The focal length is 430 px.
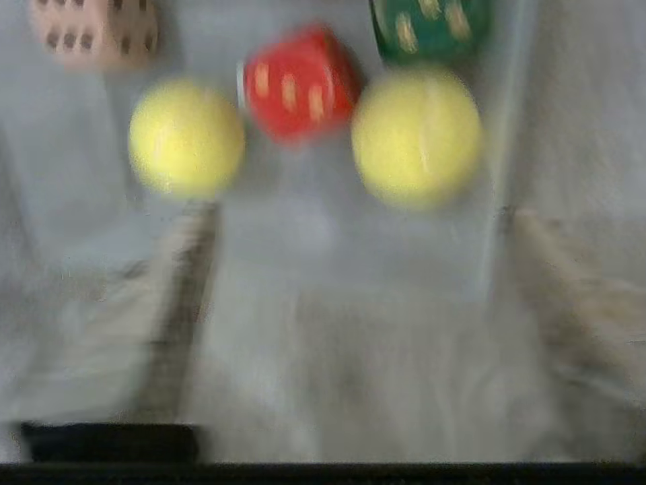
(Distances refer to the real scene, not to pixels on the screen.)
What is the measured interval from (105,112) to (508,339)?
0.321 metres

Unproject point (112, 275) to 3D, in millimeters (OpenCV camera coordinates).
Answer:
(-179, 28, 368)

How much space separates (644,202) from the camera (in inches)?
9.23

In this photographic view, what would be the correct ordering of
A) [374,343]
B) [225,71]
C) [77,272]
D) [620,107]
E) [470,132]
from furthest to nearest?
[77,272]
[374,343]
[225,71]
[620,107]
[470,132]

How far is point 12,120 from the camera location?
1.111 ft

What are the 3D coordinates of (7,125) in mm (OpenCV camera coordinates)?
(-250, -92, 342)

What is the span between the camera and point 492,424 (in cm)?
31.4

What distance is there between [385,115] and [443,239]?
101 millimetres

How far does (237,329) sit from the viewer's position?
35.0 cm

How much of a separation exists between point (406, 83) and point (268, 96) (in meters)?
0.068

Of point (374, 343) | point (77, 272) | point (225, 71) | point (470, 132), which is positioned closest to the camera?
point (470, 132)

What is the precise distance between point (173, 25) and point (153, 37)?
0.023 m

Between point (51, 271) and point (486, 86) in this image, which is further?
point (51, 271)

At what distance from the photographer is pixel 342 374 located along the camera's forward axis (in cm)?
33.7

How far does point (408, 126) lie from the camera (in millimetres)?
201

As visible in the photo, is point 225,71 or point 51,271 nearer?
point 225,71

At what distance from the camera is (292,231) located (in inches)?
11.95

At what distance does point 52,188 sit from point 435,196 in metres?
0.308

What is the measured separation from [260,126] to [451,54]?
0.132 m

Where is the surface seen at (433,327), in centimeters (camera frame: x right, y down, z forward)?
(7.6, 5.8, 29.9)

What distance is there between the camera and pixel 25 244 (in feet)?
1.262

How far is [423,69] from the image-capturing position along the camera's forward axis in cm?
20.5
